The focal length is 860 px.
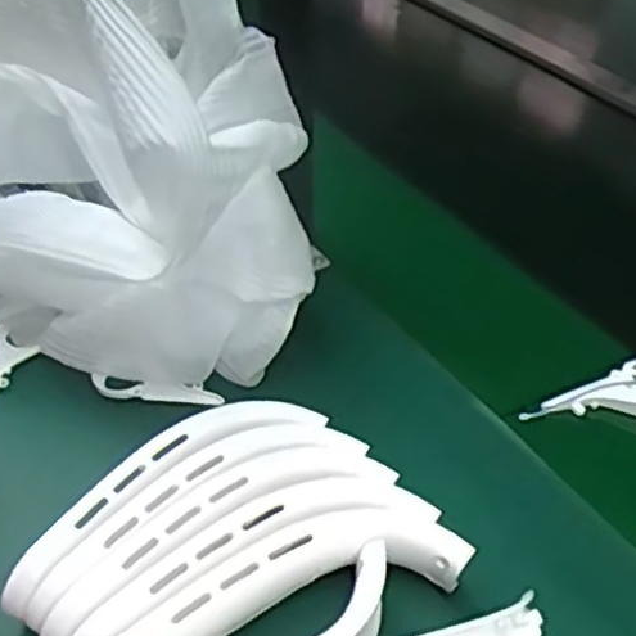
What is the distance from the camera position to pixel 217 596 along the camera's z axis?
424 mm

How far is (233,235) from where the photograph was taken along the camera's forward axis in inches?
21.50

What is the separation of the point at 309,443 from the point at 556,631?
0.163 meters

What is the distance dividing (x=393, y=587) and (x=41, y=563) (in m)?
0.186

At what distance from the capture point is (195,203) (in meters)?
0.479

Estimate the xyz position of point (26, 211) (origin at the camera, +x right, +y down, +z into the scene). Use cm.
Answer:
(-20.8, -7.6, 60.9)

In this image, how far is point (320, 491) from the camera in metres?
0.470

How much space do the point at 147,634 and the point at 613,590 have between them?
9.73 inches

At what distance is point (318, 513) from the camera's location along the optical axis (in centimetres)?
45.9

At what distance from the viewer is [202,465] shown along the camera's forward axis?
0.481m

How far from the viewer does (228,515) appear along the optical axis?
459 mm

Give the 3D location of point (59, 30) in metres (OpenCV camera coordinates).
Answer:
(-0.188, -0.209, 0.620)

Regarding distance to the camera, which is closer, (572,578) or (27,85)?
(572,578)

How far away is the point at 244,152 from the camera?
0.514 meters

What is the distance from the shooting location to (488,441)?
53.3 cm

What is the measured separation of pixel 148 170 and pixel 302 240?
141mm

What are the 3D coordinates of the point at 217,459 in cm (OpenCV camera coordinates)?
(-5.7, 8.0, 48.4)

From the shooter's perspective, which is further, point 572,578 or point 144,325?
point 144,325

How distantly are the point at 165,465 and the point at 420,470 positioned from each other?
0.146m

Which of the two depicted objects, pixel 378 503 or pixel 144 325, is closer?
pixel 378 503

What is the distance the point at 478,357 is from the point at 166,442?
58.5 centimetres

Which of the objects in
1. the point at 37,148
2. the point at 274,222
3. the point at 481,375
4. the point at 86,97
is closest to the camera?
the point at 274,222

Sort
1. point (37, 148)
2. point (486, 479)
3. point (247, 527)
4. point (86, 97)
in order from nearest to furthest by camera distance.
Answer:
point (247, 527) → point (486, 479) → point (86, 97) → point (37, 148)
